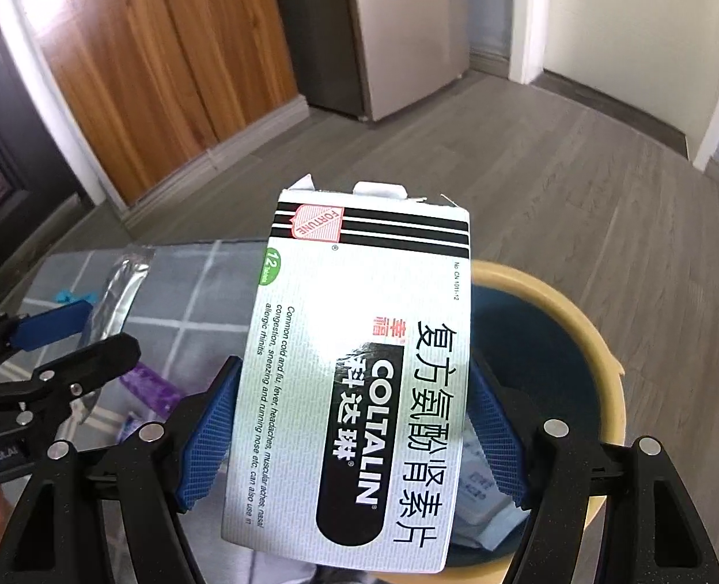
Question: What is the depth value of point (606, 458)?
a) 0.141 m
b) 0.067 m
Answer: b

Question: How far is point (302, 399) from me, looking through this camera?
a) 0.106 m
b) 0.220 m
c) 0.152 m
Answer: a

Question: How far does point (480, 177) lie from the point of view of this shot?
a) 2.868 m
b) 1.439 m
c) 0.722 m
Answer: c

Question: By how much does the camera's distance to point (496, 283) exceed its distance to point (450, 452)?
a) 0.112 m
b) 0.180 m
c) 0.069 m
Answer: b

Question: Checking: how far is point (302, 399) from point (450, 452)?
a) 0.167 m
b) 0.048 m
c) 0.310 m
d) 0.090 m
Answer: b

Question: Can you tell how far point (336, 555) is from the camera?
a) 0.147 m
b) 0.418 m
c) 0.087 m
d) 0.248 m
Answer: c

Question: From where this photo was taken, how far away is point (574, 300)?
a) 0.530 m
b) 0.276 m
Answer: a

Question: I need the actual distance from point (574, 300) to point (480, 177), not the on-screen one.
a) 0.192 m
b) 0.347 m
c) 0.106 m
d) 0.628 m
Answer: b

